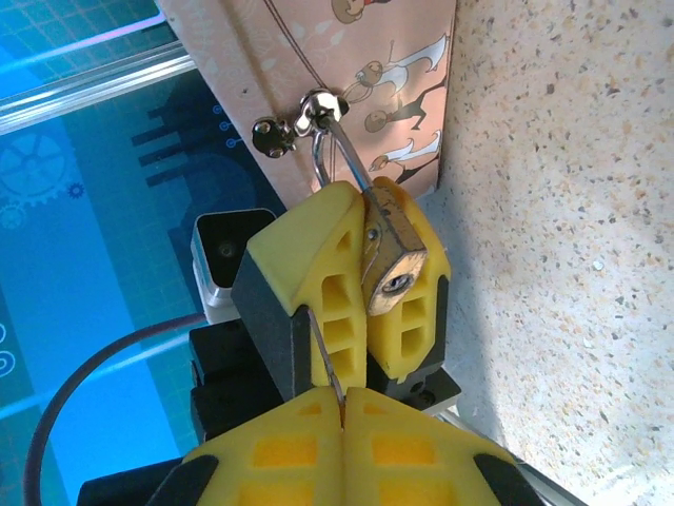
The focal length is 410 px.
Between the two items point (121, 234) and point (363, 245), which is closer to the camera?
point (363, 245)

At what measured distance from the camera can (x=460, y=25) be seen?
0.548ft

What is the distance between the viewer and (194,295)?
0.733 metres

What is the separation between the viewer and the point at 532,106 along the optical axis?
0.145m

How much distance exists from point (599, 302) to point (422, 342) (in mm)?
69

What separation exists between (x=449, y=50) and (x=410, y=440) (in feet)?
0.472

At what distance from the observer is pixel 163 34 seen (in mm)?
740

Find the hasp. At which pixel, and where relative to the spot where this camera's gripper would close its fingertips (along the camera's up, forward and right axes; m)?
(300, 120), offset (0.084, 0.055, -0.015)

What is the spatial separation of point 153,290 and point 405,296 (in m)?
0.693

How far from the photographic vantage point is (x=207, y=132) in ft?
2.558

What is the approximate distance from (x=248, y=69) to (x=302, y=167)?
0.054m

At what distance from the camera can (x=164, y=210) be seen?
2.466ft

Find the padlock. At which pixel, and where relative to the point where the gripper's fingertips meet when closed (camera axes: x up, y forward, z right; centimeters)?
(390,258), offset (3.4, 1.6, 1.2)

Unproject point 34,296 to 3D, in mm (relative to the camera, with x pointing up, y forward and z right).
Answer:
(-69, 712, -531)

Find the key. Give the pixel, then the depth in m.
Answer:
[324, 353], 0.114 m

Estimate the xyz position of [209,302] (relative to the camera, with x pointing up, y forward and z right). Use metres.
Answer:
(-0.021, 0.198, -0.062)

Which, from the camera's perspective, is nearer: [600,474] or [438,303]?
[438,303]

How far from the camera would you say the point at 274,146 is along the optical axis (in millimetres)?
154

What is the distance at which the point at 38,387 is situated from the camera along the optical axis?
68.6cm
